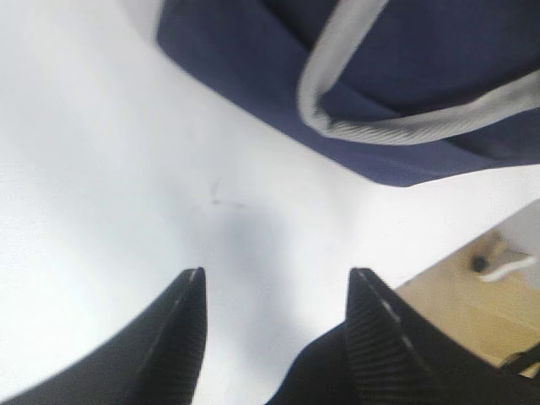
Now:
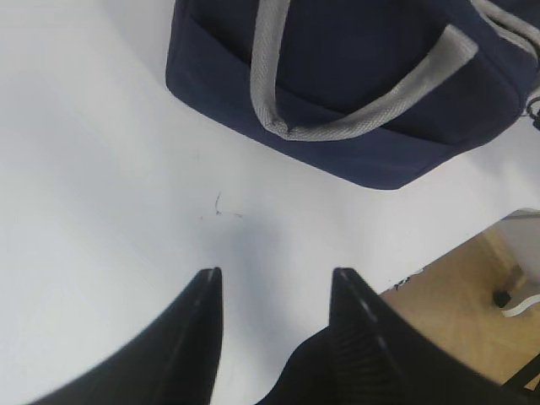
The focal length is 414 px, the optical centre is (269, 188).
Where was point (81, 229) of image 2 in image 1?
[49, 222]
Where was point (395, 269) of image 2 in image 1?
[408, 264]
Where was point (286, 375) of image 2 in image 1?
[287, 380]
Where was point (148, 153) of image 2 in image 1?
[132, 129]
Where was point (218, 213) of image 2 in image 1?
[216, 202]
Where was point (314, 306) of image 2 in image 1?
[320, 306]
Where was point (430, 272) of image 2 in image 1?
hidden
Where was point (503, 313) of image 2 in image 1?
[479, 278]
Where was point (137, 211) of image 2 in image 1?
[118, 200]
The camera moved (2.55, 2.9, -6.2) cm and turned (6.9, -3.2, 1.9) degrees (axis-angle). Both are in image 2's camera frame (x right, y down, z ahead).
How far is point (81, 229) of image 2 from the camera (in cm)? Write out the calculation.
Match in image 1: (49, 222)
Lens distortion: small
With the camera's turn undone = (49, 222) rotated by (-6.9, 3.2, -1.9) degrees = (76, 278)
Parallax in y = 278 - 229 = 49 px
Pixels from centre = 278 - 188 = 90 px
Depth = (focal length · move down - pixels from centre · move ahead) / parallax = (414 · 2.9 - 90 · (-6.2)) / 49 = (1200.6 - (-558)) / 49 = 1758.6 / 49 = 35.9 cm
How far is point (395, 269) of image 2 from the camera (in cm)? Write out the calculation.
Match in image 1: (408, 264)
Lens distortion: small
With the camera's turn undone = (408, 264) rotated by (-6.9, 3.2, -1.9) degrees = (442, 314)
Parallax in x = 442 - 395 = 47 px
Pixels from centre = 442 - 269 = 173 px
Depth = (focal length · move right - pixels from centre · move ahead) / parallax = (414 · 2.55 - 173 · (-6.2)) / 47 = (1055.7 - (-1072.6)) / 47 = 2128.3 / 47 = 45.3 cm
